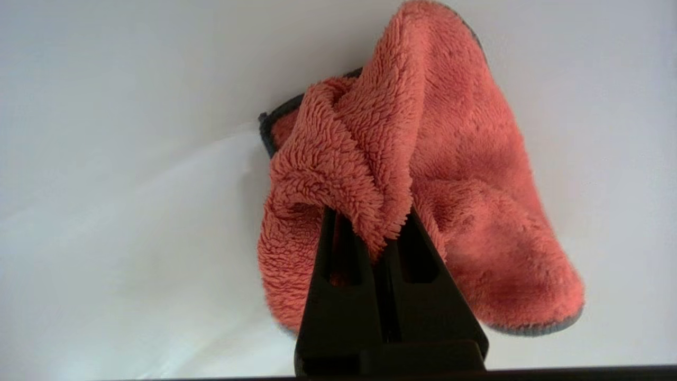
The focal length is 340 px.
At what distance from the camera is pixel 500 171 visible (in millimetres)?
164

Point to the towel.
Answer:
(449, 159)

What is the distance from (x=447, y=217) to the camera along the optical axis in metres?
0.141
